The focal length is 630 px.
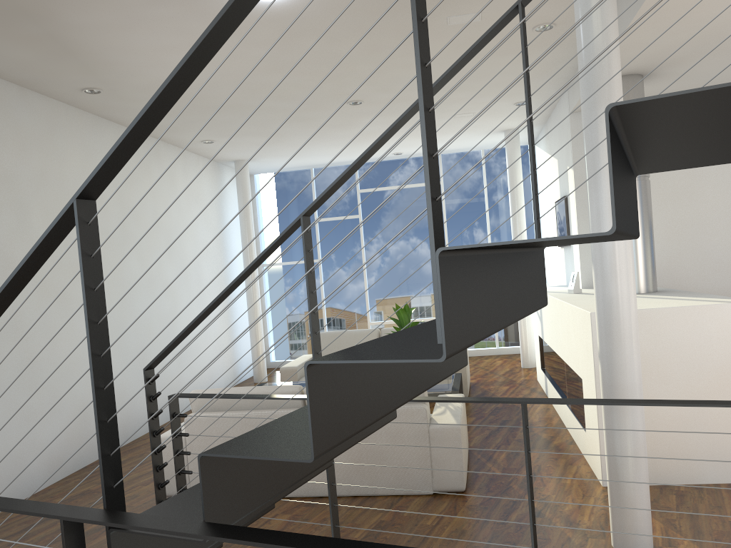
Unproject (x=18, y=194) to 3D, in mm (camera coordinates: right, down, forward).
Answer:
(-2036, -565, 3718)

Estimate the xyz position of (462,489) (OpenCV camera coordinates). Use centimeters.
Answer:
(48, 97, 309)

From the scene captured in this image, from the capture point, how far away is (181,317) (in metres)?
5.68

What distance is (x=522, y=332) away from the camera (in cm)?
640

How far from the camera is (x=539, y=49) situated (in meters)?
3.92

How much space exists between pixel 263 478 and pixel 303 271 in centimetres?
652

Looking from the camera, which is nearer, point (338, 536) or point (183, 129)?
point (338, 536)

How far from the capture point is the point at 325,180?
770 centimetres

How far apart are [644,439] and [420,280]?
5.29 m

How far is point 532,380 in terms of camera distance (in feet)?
18.8

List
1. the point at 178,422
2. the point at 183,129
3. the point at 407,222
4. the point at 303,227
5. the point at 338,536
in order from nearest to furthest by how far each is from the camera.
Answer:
the point at 303,227, the point at 338,536, the point at 178,422, the point at 183,129, the point at 407,222

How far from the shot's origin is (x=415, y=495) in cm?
314

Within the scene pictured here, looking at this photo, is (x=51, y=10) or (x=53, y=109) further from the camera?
(x=53, y=109)

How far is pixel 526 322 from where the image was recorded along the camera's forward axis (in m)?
6.37

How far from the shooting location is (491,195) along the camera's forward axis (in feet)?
24.3

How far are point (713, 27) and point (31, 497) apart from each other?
4.43 meters

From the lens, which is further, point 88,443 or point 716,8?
point 88,443

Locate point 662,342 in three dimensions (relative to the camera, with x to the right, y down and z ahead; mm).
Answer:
(1397, 246, 2974)

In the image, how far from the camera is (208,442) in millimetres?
3300

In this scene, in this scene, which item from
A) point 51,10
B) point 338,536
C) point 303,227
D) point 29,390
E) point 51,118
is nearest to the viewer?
point 303,227

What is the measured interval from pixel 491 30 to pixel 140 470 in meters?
3.36

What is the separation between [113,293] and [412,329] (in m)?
3.75

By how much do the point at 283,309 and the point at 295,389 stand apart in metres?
4.65
